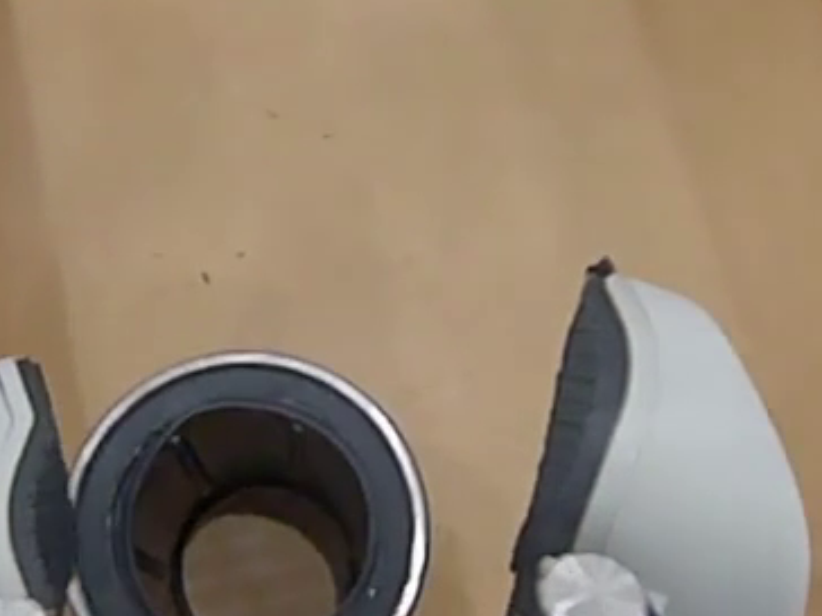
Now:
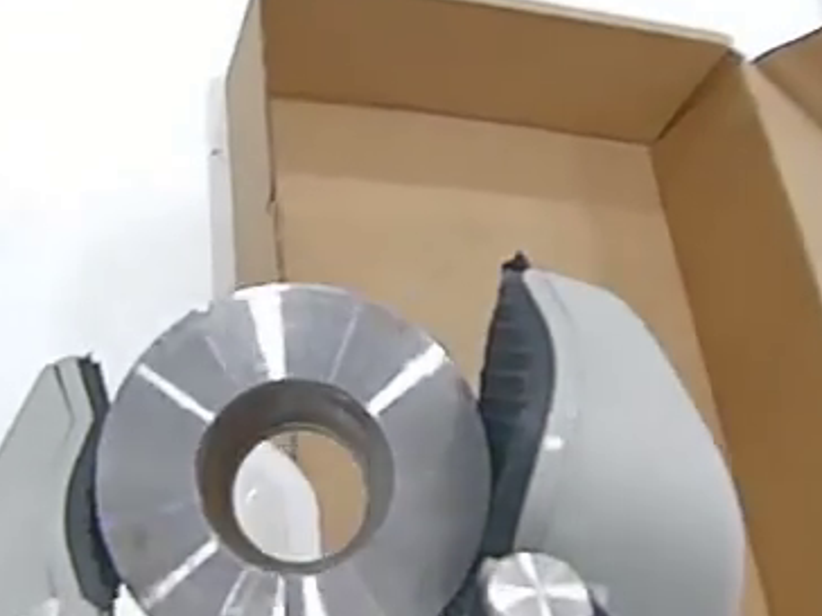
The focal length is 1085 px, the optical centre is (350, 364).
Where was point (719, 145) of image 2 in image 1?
out of view
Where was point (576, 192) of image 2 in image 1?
out of view
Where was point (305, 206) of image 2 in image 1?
out of view
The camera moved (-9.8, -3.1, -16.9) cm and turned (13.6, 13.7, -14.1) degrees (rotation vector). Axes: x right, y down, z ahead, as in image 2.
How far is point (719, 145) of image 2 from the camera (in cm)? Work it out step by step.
Same point in image 1: out of view, so can't triangulate
Depth by eye ≈ 46.3 cm
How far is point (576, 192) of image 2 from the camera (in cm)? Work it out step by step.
Same point in image 1: out of view, so can't triangulate
Depth by eye ≈ 48.0 cm
